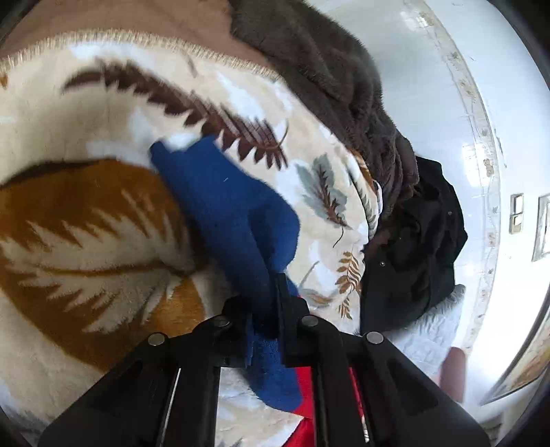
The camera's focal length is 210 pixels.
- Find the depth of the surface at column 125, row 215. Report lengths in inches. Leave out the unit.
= 3.4
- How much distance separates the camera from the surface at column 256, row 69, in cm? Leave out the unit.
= 20.4
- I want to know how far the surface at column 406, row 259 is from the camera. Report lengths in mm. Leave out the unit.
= 408
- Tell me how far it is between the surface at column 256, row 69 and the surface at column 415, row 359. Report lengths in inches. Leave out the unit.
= 33.2
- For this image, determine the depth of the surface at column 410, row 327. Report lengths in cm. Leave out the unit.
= 43.4
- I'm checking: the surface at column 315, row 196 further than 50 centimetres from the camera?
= nope
